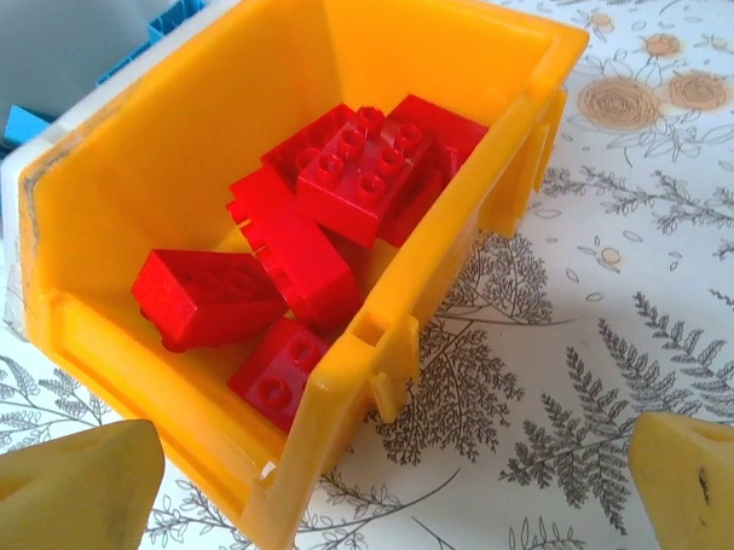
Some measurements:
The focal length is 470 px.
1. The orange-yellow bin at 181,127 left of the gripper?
Yep
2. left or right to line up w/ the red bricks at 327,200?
Left
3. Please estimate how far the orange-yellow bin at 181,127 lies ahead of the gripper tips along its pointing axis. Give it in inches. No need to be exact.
4 inches
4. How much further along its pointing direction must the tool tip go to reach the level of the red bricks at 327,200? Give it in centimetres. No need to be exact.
9 centimetres
